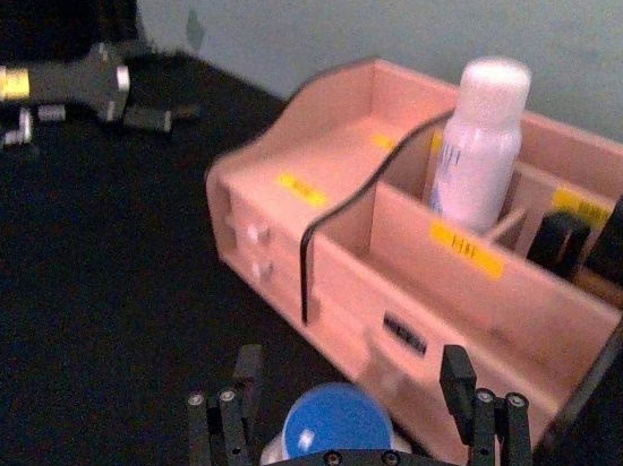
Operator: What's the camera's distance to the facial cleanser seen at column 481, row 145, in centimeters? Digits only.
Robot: 24.3
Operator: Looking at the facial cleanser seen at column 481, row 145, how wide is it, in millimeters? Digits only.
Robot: 43
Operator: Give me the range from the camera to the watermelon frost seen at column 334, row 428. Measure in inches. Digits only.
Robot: 8.6
